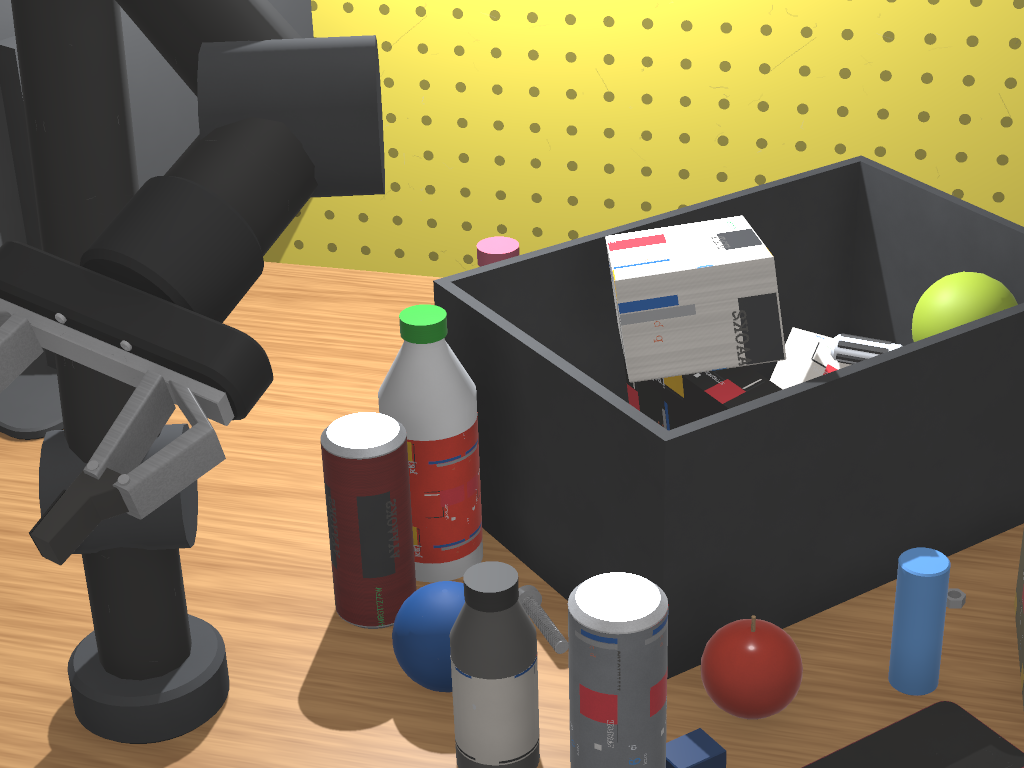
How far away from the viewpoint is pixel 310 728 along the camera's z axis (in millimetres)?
1094

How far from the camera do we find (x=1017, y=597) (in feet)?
3.823

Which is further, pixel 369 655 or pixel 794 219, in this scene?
pixel 794 219

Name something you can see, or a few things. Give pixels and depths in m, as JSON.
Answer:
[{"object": "bottle", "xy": [437, 445], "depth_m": 1.174}]

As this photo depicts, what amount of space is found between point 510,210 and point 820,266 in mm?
369

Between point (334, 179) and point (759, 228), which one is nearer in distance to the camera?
point (334, 179)

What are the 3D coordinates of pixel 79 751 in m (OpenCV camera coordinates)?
(-0.254, 0.216, 1.082)

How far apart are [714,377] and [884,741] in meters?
0.280

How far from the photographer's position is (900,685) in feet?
3.626

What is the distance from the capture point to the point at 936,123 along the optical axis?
1553 millimetres

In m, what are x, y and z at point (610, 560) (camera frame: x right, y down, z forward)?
(0.061, 0.109, 1.137)

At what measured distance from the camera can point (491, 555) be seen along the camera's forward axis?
1250 millimetres

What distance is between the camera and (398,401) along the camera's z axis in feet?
3.831

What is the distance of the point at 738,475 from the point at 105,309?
0.458m

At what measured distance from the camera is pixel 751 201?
1356mm

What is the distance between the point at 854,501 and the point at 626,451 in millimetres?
168

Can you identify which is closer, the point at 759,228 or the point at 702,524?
the point at 702,524

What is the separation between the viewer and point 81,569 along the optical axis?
1.249 meters
